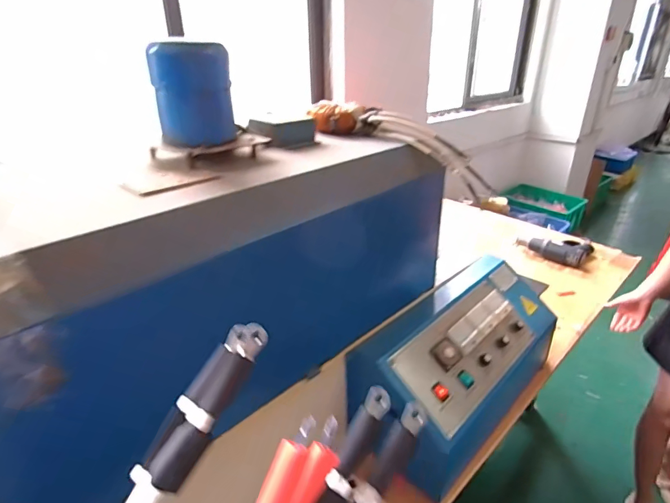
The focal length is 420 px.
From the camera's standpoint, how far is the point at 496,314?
34.65 inches

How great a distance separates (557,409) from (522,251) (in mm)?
937

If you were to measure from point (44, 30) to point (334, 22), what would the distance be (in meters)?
1.098

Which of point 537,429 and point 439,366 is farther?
point 537,429

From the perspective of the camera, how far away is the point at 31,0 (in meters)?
1.483

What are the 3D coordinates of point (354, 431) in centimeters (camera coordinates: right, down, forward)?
(1.1, 9.8, 22.9)

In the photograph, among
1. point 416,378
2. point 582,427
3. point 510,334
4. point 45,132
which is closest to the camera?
point 416,378

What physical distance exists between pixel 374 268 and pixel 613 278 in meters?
1.030

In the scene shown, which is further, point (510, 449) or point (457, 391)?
point (510, 449)

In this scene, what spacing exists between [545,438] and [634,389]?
481mm

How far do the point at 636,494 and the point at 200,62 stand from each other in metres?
1.809

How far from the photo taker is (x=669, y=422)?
120.0cm

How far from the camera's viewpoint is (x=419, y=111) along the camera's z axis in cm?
240.1

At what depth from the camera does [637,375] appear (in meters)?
1.720

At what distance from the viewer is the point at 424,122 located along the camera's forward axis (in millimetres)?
2436

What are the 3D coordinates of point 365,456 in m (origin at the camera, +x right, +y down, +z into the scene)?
(0.017, 0.110, 0.226)

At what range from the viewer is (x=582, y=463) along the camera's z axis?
1.786 metres

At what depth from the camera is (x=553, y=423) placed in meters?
1.971

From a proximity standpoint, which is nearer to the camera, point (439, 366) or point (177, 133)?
point (177, 133)

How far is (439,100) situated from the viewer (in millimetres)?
2652

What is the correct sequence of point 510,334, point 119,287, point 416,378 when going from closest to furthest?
point 119,287, point 416,378, point 510,334

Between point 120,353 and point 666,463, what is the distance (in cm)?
177.1

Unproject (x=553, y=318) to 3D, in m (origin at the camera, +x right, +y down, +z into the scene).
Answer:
(0.528, 0.161, 0.982)
